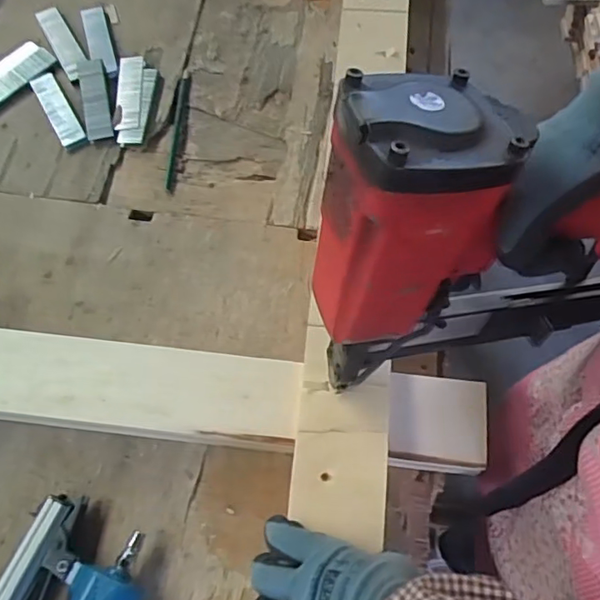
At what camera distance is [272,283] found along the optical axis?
0.542 meters

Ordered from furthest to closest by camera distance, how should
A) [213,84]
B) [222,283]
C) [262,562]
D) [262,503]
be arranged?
1. [213,84]
2. [222,283]
3. [262,503]
4. [262,562]

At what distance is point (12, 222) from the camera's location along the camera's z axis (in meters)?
0.567

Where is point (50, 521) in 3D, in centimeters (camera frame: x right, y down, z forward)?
(-20.1, 17.8, 44.2)

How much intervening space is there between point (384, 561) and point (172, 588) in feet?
0.624

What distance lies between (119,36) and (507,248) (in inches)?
22.38

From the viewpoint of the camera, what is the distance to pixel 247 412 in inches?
17.86

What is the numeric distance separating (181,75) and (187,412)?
0.406 meters

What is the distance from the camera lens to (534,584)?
1.412ft

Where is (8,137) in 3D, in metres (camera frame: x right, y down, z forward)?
(-0.322, -0.180, 0.609)

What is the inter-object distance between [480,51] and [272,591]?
151.0cm

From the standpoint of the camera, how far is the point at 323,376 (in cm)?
44.5

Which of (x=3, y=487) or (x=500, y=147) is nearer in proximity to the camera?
(x=500, y=147)

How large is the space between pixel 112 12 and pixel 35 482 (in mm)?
546

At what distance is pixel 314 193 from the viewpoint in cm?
58.2

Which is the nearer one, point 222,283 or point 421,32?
point 222,283

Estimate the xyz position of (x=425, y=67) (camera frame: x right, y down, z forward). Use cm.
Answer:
(14.9, -27.6, 65.5)

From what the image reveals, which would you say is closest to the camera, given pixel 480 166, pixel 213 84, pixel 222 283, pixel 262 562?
pixel 480 166

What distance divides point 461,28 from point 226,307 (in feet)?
4.282

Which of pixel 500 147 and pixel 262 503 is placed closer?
pixel 500 147

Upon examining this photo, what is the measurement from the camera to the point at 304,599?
0.361 meters

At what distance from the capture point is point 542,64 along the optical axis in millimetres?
1516

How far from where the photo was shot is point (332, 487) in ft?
1.350
